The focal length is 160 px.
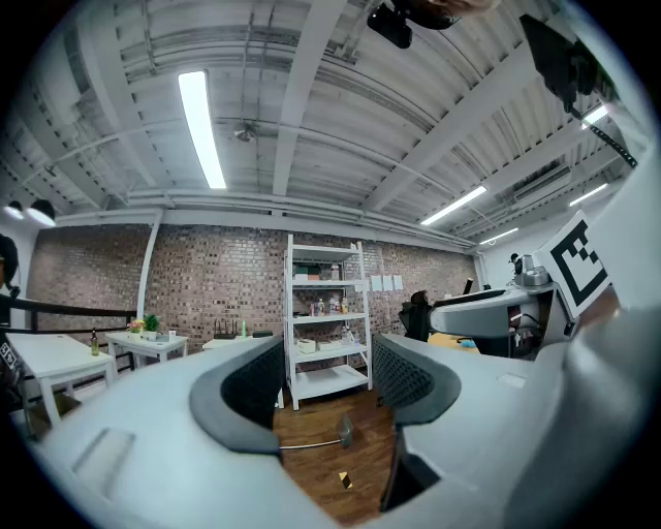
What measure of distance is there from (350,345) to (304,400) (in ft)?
2.931

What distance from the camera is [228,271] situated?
197.7cm

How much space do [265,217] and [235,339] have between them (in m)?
1.839

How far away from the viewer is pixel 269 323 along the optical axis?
2010mm

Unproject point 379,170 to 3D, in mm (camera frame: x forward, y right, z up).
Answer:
(2074, 724, 1365)

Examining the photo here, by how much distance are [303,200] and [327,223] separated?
2.628ft

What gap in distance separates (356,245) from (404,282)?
52.49 inches

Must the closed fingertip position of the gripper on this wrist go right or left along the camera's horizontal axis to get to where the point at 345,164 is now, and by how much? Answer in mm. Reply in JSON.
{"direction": "right", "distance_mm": 195}

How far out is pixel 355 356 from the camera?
231.6cm

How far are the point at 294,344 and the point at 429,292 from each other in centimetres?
324.9

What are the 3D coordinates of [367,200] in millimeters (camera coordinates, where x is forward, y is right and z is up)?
(2718, 666, 1134)

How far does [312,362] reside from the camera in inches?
81.11

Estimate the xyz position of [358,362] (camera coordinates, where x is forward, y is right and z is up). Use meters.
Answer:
(2.310, 0.464, -1.650)

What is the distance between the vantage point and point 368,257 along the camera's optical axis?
2945mm

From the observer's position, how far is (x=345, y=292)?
2536 millimetres

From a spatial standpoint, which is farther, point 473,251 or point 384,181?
point 473,251

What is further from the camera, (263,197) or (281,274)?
(281,274)

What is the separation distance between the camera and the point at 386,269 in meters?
3.049

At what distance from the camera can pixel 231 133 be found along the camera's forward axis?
1273 mm

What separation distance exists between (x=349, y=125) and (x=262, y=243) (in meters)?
1.949

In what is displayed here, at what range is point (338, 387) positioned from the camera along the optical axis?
4.963 feet

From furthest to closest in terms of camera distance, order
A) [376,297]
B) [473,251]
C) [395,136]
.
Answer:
[473,251] → [376,297] → [395,136]

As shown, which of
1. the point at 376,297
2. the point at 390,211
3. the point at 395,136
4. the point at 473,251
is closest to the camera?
the point at 395,136

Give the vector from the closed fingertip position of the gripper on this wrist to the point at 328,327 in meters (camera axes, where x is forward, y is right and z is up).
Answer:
(2.195, -0.037, -0.942)

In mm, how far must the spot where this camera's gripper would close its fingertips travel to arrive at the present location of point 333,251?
1898

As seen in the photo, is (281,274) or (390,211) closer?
(281,274)

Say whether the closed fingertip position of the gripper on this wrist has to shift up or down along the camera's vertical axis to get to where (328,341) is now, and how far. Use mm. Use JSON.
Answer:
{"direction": "down", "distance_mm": 926}
